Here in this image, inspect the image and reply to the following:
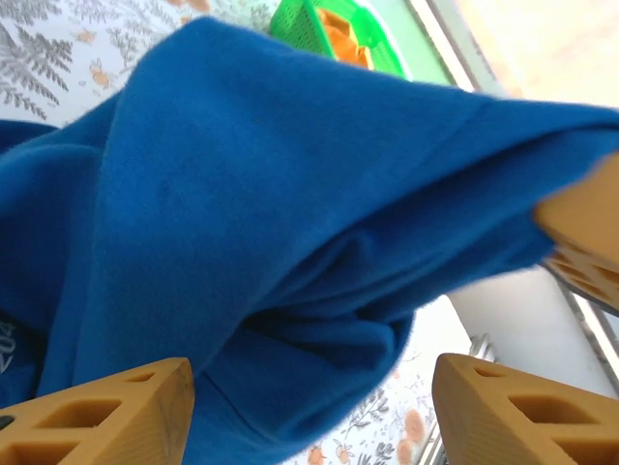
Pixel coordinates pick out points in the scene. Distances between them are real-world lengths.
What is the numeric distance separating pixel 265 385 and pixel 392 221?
6.4 cm

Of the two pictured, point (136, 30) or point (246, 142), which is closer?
point (246, 142)

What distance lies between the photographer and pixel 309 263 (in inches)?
3.87

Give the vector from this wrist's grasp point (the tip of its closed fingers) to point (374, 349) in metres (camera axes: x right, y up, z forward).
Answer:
(0.018, 0.001, 0.018)

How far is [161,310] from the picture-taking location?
110mm

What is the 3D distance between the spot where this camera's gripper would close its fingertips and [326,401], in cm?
2.7

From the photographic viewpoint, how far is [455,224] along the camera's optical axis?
89 mm

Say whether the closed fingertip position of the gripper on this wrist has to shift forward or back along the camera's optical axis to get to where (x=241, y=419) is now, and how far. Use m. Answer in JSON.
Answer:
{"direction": "forward", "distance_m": 0.025}

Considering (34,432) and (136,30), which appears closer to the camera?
(34,432)

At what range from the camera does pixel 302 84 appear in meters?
0.103

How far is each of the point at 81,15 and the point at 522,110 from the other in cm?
41.5

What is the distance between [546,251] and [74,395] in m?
0.111

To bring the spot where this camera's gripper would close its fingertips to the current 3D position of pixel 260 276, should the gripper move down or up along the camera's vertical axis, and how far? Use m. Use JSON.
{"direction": "up", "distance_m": 0.024}

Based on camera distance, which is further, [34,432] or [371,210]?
[371,210]

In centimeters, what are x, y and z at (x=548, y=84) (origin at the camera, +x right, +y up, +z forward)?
(39.0, 23.7, 60.4)

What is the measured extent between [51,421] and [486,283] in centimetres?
80.3

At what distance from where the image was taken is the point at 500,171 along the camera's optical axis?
8.7 cm

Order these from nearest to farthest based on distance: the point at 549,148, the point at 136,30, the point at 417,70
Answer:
the point at 549,148 → the point at 136,30 → the point at 417,70

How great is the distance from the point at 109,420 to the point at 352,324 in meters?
0.066

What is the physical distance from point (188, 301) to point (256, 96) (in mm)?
61

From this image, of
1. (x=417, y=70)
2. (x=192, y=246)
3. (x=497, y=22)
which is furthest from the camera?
(x=417, y=70)

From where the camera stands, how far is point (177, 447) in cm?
8.4

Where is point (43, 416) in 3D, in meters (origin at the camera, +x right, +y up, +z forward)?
(-0.045, -0.032, 0.065)

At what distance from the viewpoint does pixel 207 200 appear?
10.4 cm

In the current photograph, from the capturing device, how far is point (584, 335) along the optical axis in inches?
26.31

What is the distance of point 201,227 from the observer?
0.339 ft

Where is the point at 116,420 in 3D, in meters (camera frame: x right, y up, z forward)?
(-0.032, -0.032, 0.063)
